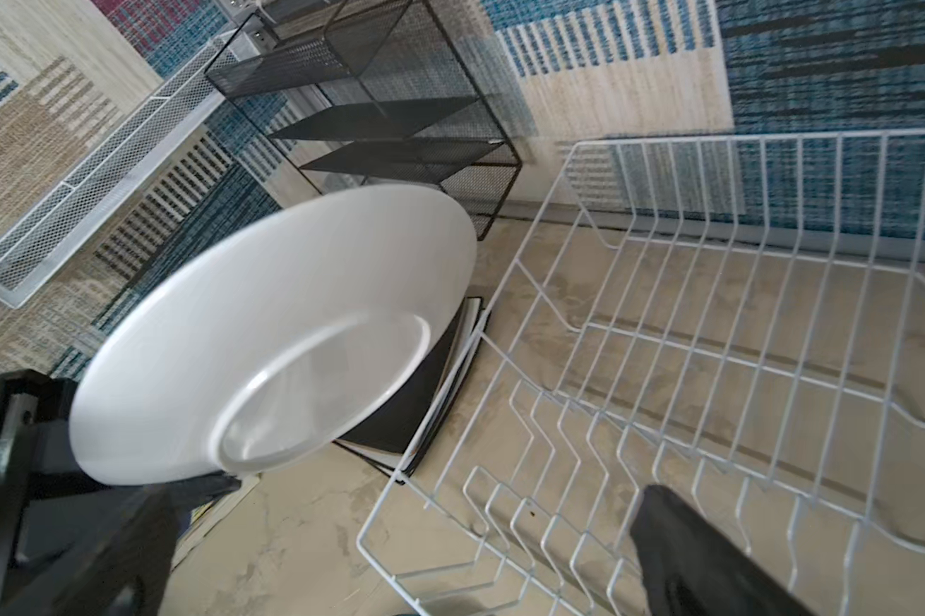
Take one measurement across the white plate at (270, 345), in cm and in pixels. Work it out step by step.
True size ≈ 18.1 cm
Edges: (76, 457), (472, 226)
Size in pixels = √((472 - 76)² + (457 - 226)²) = 458 px
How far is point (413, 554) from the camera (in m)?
0.482
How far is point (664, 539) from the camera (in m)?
0.083
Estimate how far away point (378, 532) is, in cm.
51.7
